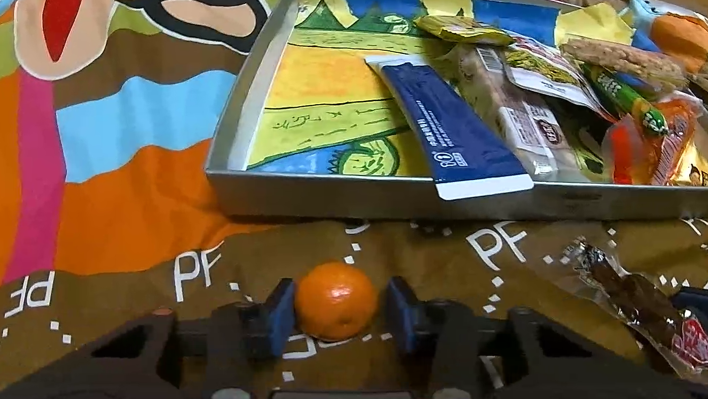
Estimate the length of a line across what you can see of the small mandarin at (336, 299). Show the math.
Real size ~ 3.1 cm
Endpoints: (336, 261), (336, 341)
Size in the image = 341 - 261 = 80 px
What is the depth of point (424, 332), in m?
0.10
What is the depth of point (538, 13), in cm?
31.6
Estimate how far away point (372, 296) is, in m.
0.14
